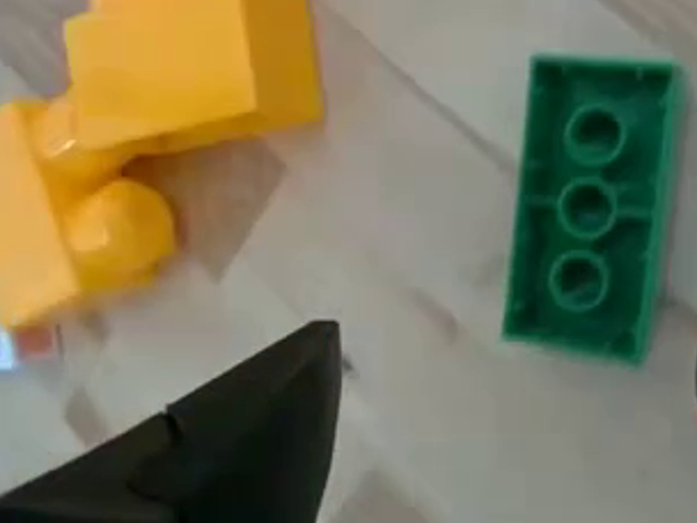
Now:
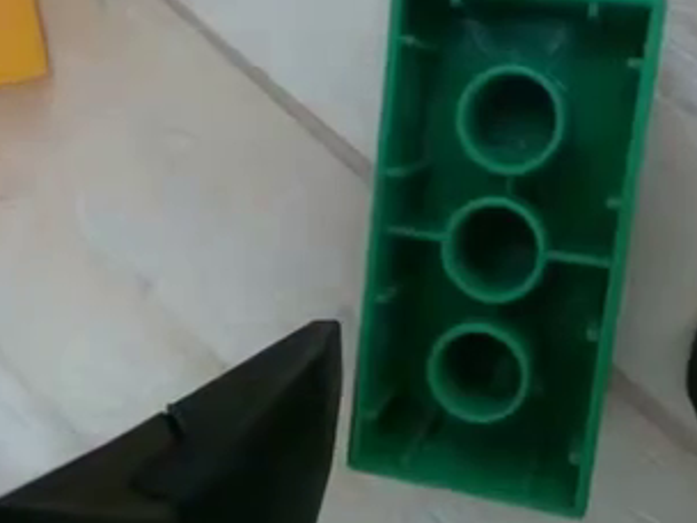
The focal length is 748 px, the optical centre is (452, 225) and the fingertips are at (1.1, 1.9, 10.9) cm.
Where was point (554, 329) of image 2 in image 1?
[621, 254]
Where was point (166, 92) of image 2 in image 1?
[393, 126]
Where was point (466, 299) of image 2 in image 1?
[571, 237]
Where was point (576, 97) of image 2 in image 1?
[632, 121]
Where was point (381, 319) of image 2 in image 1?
[522, 252]
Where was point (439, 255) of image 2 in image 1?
[556, 213]
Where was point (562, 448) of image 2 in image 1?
[626, 324]
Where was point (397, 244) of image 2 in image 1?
[530, 208]
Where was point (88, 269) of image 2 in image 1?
[341, 236]
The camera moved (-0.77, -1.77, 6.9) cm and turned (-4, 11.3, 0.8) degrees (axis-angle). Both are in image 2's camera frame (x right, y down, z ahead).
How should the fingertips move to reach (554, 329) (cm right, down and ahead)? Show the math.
Same point in image 1: (621, 254)
Lens distortion: small
With the camera's turn undone = (621, 254) rotated by (4, -11.3, -0.8) degrees = (471, 200)
Parallax in y = 200 - 329 = -129 px
Pixels from centre = 200 - 225 = -25 px
Depth = (focal length * move down - pixels from centre * move ahead) / parallax = (748 * (-1.77) - (-25) * 6.9) / (-129) = (-1323.96 - (-172.5)) / (-129) = -1151.46 / (-129) = 8.9 cm
Right of the camera = (x - centre x) * depth / focal length = (554 - 452) * 8.9 / 748 = 1.2 cm
Down from the camera = (y - centre y) * depth / focal length = (329 - 225) * 8.9 / 748 = 1.2 cm
From the fingertips = (right, down, depth) - fingertips = (1.2, 1.2, 8.9) - (1.1, 1.9, 10.9) = (0.1, -0.7, -2.0) cm
Would closing now pinch that exact spot? maybe
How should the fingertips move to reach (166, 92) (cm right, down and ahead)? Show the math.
Same point in image 1: (393, 126)
Lens distortion: small
With the camera's turn undone = (393, 126) rotated by (4, -11.3, -0.8) degrees = (237, 69)
Parallax in x = 237 - 166 = 71 px
Pixels from centre = 237 - 452 = -215 px
Depth = (focal length * move right - pixels from centre * move ahead) / parallax = (748 * (-0.77) - (-215) * 6.9) / 71 = (-575.96 - (-1483.5)) / 71 = 907.54 / 71 = 12.8 cm
Right of the camera = (x - centre x) * depth / focal length = (166 - 452) * 12.8 / 748 = -4.9 cm
Down from the camera = (y - centre y) * depth / focal length = (92 - 225) * 12.8 / 748 = -2.3 cm
From the fingertips = (right, down, depth) - fingertips = (-4.9, -2.3, 12.8) - (1.1, 1.9, 10.9) = (-6.0, -4.2, 1.9) cm
Would closing now pinch that exact spot? no
